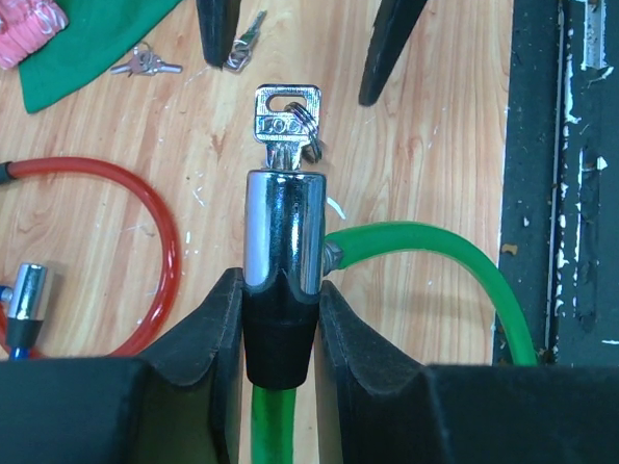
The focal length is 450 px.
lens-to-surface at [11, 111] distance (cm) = 40.7
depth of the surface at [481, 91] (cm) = 30.5
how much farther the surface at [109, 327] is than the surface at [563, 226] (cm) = 5.3
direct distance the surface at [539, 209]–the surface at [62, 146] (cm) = 37.6
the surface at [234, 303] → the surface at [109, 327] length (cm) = 25.2
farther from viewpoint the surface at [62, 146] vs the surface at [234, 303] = surface at [62, 146]
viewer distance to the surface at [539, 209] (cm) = 28.3
